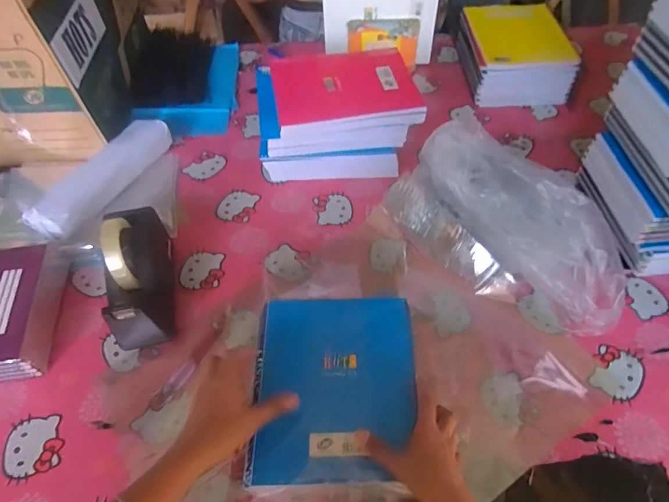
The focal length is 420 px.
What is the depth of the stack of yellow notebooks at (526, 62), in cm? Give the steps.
Endpoints: (458, 55), (580, 55)
Actual size ≈ 28.1 cm
Size in pixels = 580 - 458 = 122 px
Depth = focal length × actual size / size in pixels = 420 × 28.1 / 122 = 96.7 cm
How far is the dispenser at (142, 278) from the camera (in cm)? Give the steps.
Endpoints: (135, 208), (140, 348)
Actual size ≈ 20.6 cm
Size in pixels = √((140 - 135)² + (348 - 208)²) = 140 px
Depth = focal length × actual size / size in pixels = 420 × 20.6 / 140 = 61.8 cm
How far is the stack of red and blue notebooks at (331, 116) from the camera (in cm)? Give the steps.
Endpoints: (258, 111), (426, 111)
Actual size ≈ 32.3 cm
Size in pixels = 426 - 258 = 168 px
Depth = focal length × actual size / size in pixels = 420 × 32.3 / 168 = 80.7 cm
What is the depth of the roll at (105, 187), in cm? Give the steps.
Endpoints: (36, 232), (168, 127)
Actual size ≈ 31.0 cm
Size in pixels = √((168 - 36)² + (232 - 127)²) = 169 px
Depth = focal length × actual size / size in pixels = 420 × 31.0 / 169 = 77.0 cm
